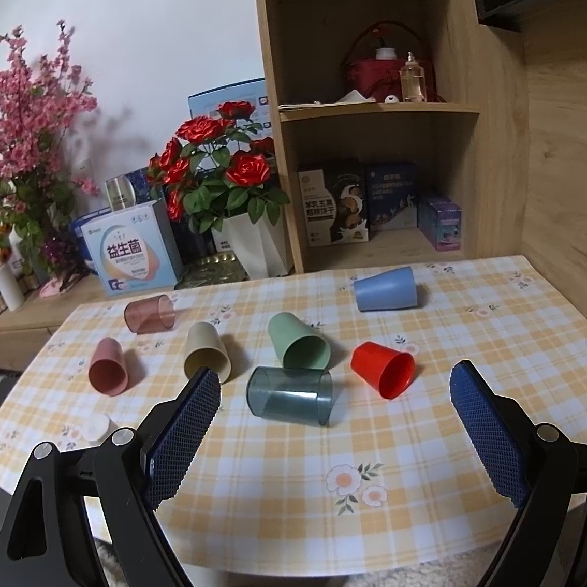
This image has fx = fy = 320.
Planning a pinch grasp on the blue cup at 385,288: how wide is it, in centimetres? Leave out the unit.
6.6
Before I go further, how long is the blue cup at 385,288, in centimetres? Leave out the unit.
10.8
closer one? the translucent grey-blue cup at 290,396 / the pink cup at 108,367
translucent grey-blue cup
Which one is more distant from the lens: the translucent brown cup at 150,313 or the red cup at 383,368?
translucent brown cup
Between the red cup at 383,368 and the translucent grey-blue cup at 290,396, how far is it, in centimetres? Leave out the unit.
11.4
